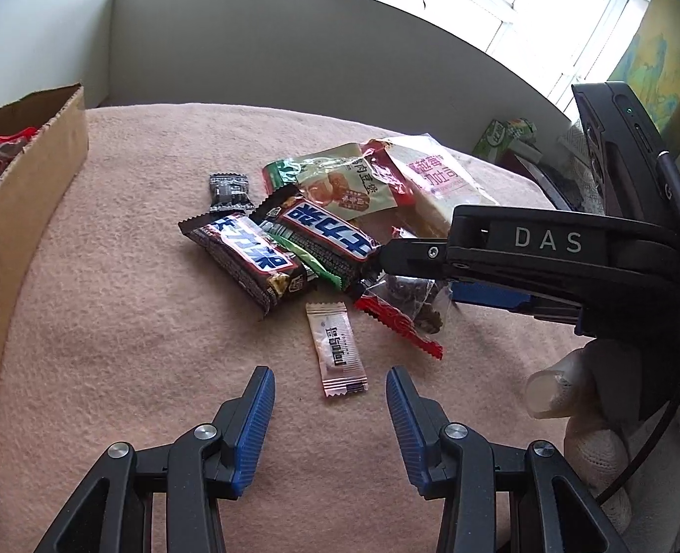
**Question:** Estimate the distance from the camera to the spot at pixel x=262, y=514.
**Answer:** Approximately 8.9 cm

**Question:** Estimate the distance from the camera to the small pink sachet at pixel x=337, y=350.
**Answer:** Approximately 14.4 cm

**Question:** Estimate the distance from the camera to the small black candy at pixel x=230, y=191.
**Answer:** Approximately 18.0 cm

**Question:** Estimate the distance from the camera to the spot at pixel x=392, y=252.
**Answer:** Approximately 15.3 cm

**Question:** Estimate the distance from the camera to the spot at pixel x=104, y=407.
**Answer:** Approximately 9.0 cm

